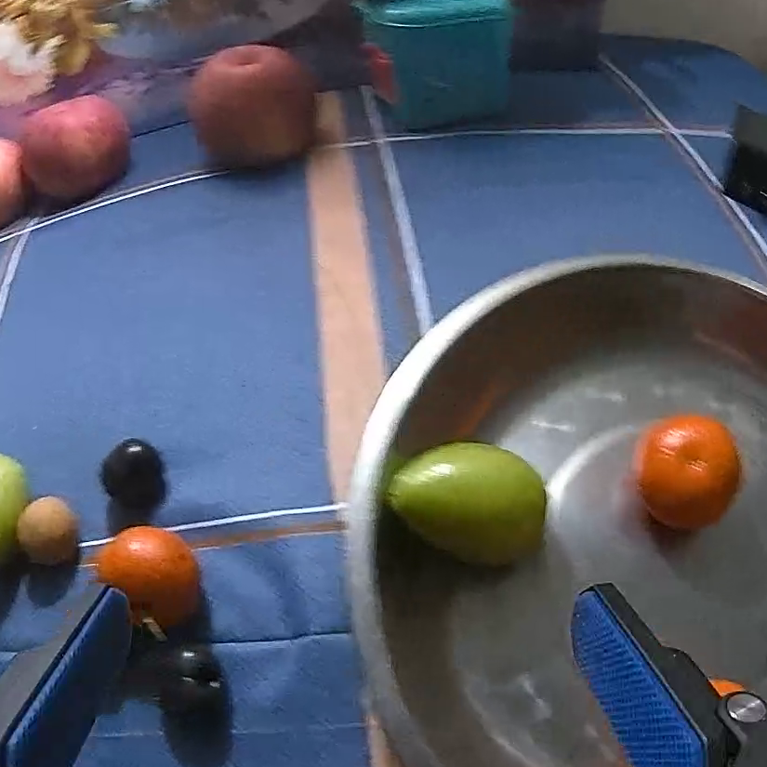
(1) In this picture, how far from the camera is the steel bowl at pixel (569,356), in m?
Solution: ~0.215 m
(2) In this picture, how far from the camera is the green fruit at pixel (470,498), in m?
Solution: ~0.161 m
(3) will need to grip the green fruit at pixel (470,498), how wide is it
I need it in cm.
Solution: ~4.7 cm
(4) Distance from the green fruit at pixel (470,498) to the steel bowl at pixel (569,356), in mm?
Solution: ~90 mm
